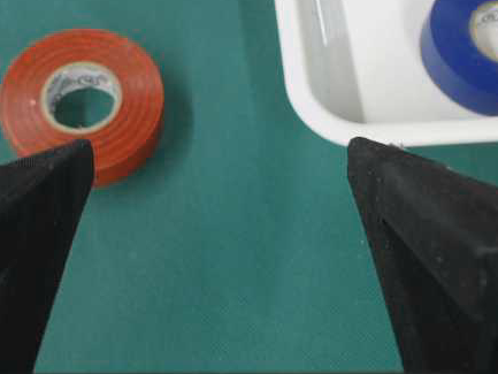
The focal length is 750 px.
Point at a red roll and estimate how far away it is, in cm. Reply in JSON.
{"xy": [73, 60], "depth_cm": 33.8}
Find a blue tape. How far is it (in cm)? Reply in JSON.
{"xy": [489, 86], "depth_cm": 33.9}
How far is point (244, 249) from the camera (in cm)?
32.0
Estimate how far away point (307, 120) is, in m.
0.310
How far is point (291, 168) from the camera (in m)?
0.338
